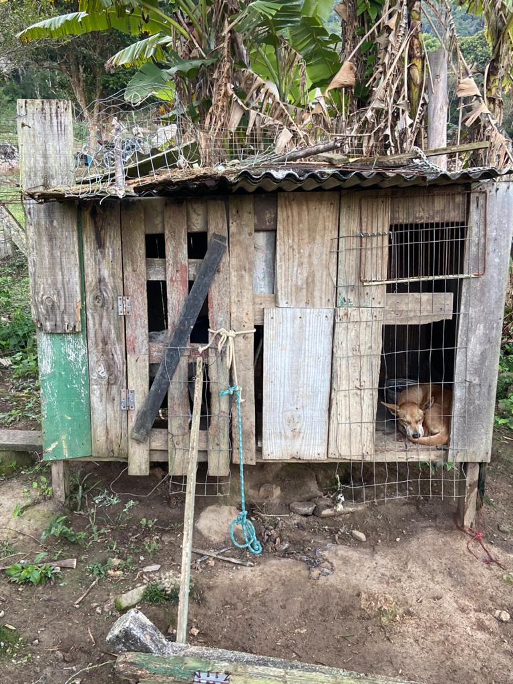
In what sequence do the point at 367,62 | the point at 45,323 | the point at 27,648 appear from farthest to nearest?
1. the point at 367,62
2. the point at 45,323
3. the point at 27,648

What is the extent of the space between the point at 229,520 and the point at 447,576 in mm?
1832

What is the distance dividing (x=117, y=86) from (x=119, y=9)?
493 inches

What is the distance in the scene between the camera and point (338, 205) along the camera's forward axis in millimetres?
3699

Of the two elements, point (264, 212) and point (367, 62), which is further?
point (367, 62)

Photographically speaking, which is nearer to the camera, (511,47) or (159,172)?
(159,172)

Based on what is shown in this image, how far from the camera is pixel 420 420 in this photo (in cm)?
432

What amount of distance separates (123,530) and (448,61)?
210 inches

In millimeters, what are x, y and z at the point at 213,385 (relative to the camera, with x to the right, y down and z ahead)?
(-349, 354, 4004)

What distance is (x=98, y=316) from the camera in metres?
3.90

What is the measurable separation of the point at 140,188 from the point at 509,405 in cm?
555

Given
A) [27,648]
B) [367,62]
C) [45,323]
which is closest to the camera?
[27,648]

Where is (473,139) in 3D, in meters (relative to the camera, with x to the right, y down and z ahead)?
(2.32, -2.16, 5.28)

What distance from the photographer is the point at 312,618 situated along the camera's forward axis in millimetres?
3521

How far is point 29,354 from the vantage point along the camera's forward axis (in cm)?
704

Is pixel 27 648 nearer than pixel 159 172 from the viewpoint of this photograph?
Yes

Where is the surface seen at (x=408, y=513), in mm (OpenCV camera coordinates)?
(1410, 1590, 4594)

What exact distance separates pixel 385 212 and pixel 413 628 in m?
2.99

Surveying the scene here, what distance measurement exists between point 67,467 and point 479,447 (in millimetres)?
3689

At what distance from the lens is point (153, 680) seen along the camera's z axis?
2283 millimetres

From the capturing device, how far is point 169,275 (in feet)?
12.5

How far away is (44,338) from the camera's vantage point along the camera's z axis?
3.92 m

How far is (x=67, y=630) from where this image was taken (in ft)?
10.9
